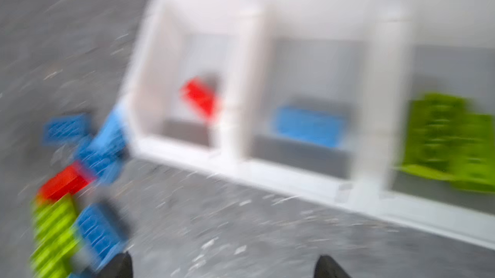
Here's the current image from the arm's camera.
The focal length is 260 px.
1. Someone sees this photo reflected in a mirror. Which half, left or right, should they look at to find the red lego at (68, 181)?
Right.
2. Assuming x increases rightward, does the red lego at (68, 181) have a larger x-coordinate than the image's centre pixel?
No.
